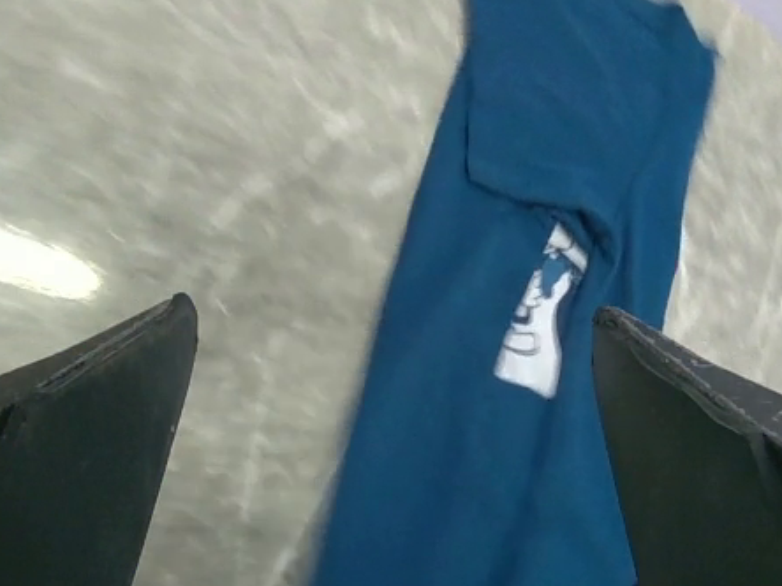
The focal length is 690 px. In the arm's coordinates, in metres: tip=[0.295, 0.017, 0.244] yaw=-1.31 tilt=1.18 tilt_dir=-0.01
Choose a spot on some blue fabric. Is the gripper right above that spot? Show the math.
Blue fabric: pixel (474, 535)
Where the gripper would land: (159, 356)
Error right in the image ≈ 0.191 m
Error up in the image ≈ -0.102 m
Image right, in the arm's axes = (cos(yaw), sin(yaw)) = (cos(-1.31), sin(-1.31)) = (0.258, -0.966)
Image up, in the arm's axes = (-sin(yaw), cos(yaw)) = (0.966, 0.258)
Move = error right × image right + error up × image up = 0.191 × (0.258, -0.966) + (-0.102) × (0.966, 0.258) = (-0.049, -0.211) m
New position = tip + move = (0.295, 0.017) + (-0.049, -0.211) = (0.246, -0.194) m
Distance to move = √((-0.049)² + (-0.211)²) = 0.217 m
Lined up (within 0.02 m)? 0.217 ≥ 0.02, so no
